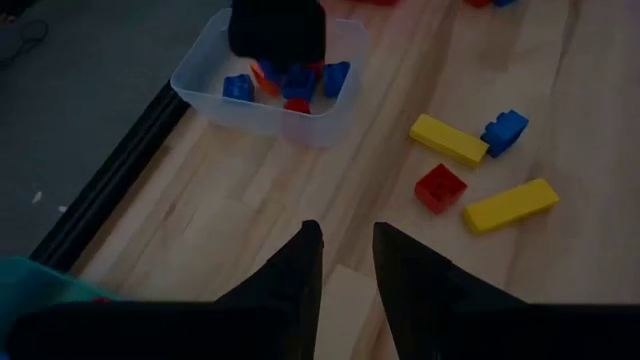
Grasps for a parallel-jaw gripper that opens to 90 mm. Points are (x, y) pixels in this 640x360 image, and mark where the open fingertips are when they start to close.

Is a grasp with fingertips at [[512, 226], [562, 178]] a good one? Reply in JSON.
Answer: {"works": false, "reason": "finger_hits_object"}

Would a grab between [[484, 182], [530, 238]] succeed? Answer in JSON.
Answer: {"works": true}

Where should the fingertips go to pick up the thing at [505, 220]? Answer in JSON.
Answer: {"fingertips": [[492, 187], [522, 233]]}

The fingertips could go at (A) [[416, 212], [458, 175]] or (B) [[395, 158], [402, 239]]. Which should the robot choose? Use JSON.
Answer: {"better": "A", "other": "misses"}

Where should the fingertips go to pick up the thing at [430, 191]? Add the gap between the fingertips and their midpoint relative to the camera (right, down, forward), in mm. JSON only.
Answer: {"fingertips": [[404, 169], [475, 220]], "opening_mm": 79, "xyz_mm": [108, 10, 301]}

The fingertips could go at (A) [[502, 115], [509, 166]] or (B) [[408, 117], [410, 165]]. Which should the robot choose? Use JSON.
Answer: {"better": "A", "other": "slips"}

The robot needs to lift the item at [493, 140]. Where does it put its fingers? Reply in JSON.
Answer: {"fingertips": [[482, 178], [483, 118]]}

